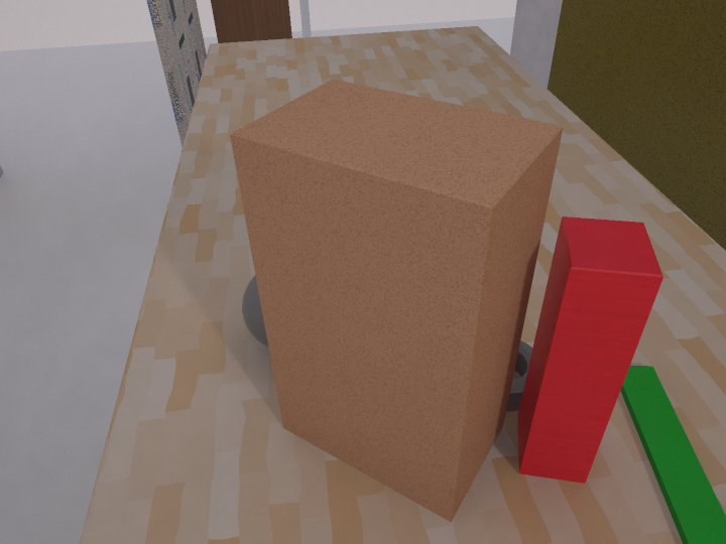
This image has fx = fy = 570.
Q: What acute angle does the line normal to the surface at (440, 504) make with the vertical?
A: Roughly 90 degrees
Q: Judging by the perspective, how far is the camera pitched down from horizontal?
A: Roughly 38 degrees
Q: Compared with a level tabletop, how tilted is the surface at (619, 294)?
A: Roughly 90 degrees
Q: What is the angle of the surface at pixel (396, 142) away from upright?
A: Roughly 90 degrees
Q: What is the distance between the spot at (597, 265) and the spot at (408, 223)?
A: Roughly 9.2 centimetres
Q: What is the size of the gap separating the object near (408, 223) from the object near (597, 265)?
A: Roughly 0.9 centimetres
